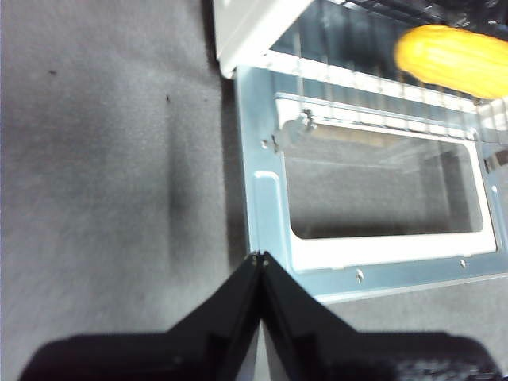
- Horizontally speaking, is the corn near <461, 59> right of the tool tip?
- yes
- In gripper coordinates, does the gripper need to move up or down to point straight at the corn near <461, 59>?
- Up.
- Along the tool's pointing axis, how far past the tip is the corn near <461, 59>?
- 0.188 m.
